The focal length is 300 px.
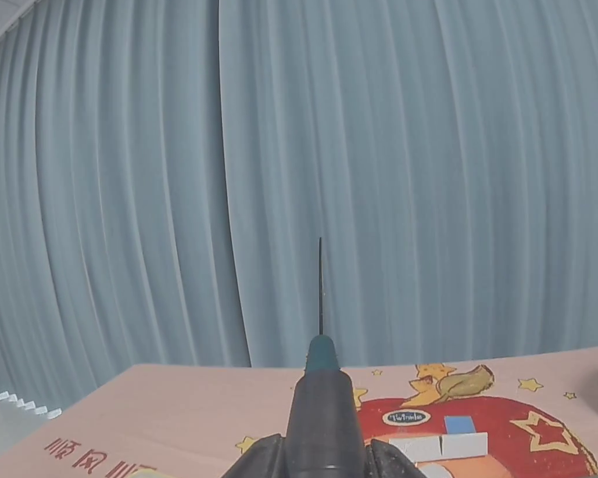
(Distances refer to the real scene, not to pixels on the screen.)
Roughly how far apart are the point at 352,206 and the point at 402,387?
26.28 inches

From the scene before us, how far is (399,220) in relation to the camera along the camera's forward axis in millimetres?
968

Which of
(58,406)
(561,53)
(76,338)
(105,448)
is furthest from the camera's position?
(58,406)

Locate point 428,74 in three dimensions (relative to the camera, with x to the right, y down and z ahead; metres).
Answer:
(0.411, -0.563, 0.906)

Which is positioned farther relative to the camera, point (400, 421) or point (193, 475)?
point (400, 421)

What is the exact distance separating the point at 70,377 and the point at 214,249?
4.628ft

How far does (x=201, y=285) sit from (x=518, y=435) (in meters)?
1.108

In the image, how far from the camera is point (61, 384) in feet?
5.050

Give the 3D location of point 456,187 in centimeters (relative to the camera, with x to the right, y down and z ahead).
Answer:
(50.3, -17.8, 90.6)

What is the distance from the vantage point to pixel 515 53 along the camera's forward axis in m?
0.805

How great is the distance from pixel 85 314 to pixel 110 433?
1312 millimetres

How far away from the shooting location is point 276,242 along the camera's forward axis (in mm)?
1081

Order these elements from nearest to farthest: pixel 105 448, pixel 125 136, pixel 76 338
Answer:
pixel 105 448 → pixel 125 136 → pixel 76 338

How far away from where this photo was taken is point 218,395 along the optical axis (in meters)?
0.487

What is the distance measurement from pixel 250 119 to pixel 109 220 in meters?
0.795

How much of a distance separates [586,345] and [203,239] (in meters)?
1.516

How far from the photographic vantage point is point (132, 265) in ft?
4.247

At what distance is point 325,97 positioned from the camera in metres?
1.005

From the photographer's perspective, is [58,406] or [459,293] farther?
[58,406]

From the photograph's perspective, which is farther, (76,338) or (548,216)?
(76,338)

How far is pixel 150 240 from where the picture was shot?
1235mm

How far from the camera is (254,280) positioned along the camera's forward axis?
3.556 feet

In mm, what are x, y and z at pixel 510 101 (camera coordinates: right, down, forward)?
(673, -479, 825)
